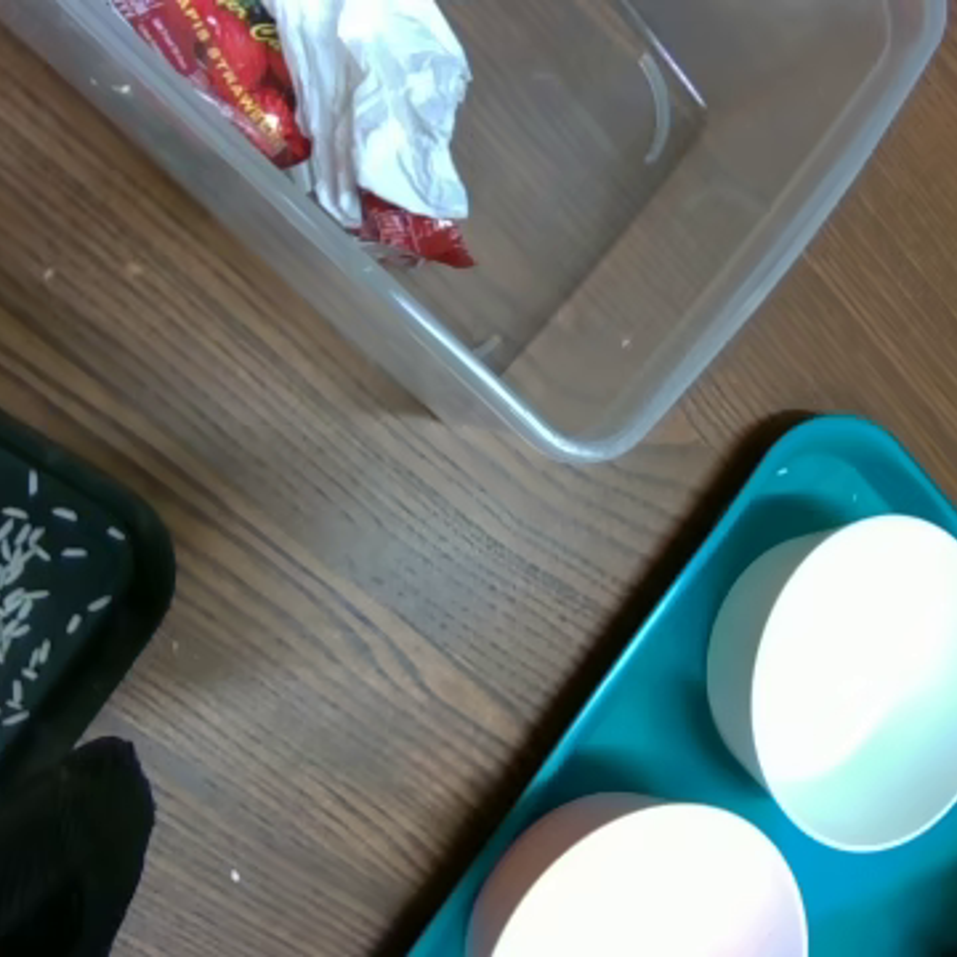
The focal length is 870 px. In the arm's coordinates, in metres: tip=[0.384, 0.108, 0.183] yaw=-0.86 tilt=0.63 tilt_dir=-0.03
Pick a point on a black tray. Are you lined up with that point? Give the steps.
Black tray: pixel (123, 570)
Where the gripper would land, going straight down: (288, 583)
Offset right in the picture ≈ -0.044 m
Offset up in the picture ≈ 0.007 m
Picture right, in the arm's axes = (cos(yaw), sin(yaw)) = (cos(-0.86), sin(-0.86)) = (0.652, -0.758)
Picture up, in the arm's axes = (-sin(yaw), cos(yaw)) = (0.758, 0.652)
Move = offset right * picture right + offset up * picture up = -0.044 * (0.652, -0.758) + 0.007 * (0.758, 0.652) = (-0.023, 0.038) m
New position = tip + move = (0.384, 0.108) + (-0.023, 0.038) = (0.361, 0.146) m
Length of the move = sqrt((-0.023)^2 + 0.038^2) = 0.044 m
Lined up (within 0.02 m)? 0.044 >= 0.02, so no
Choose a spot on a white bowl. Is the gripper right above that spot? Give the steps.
White bowl: pixel (639, 875)
Where the gripper would land, going straight down: (288, 583)
Offset right in the picture ≈ 0.103 m
Offset up in the picture ≈ -0.094 m
Picture right, in the arm's axes = (cos(yaw), sin(yaw)) = (cos(-0.86), sin(-0.86)) = (0.652, -0.758)
Picture up, in the arm's axes = (-sin(yaw), cos(yaw)) = (0.758, 0.652)
Move = offset right * picture right + offset up * picture up = 0.103 * (0.652, -0.758) + (-0.094) * (0.758, 0.652) = (-0.004, -0.139) m
New position = tip + move = (0.384, 0.108) + (-0.004, -0.139) = (0.380, -0.031) m
Length of the move = sqrt((-0.004)^2 + (-0.139)^2) = 0.139 m
Lined up (within 0.02 m)? 0.139 >= 0.02, so no
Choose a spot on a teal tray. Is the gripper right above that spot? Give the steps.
Teal tray: pixel (838, 477)
Where the gripper would land, going straight down: (288, 583)
Offset right in the picture ≈ 0.215 m
Offset up in the picture ≈ 0.034 m
Picture right, in the arm's axes = (cos(yaw), sin(yaw)) = (cos(-0.86), sin(-0.86)) = (0.652, -0.758)
Picture up, in the arm's axes = (-sin(yaw), cos(yaw)) = (0.758, 0.652)
Move = offset right * picture right + offset up * picture up = 0.215 * (0.652, -0.758) + 0.034 * (0.758, 0.652) = (0.166, -0.141) m
New position = tip + move = (0.384, 0.108) + (0.166, -0.141) = (0.550, -0.033) m
Length of the move = sqrt(0.166^2 + (-0.141)^2) = 0.218 m
Lined up (within 0.02 m)? 0.218 >= 0.02, so no
